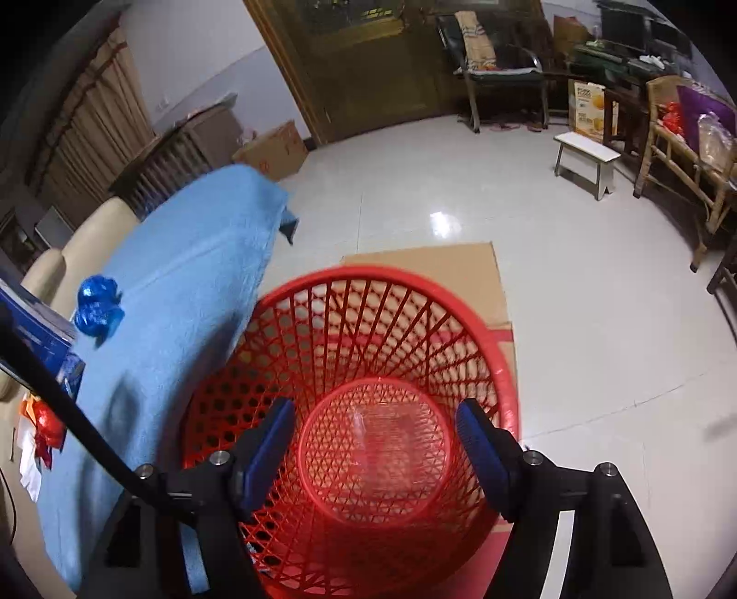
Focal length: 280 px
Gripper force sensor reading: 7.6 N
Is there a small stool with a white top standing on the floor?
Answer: Yes, a small stool with a white top is standing on the floor.
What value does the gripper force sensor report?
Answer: 7.6 N
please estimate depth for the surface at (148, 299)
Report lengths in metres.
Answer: 0.232 metres
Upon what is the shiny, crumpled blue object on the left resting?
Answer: The shiny, crumpled blue object is resting on a light blue cloth.
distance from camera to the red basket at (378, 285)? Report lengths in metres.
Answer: 0.225 metres
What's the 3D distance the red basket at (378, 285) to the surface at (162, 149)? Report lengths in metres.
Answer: 2.257 metres
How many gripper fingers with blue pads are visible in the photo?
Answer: Two gripper fingers
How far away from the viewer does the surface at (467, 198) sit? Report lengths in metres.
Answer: 1.125 metres
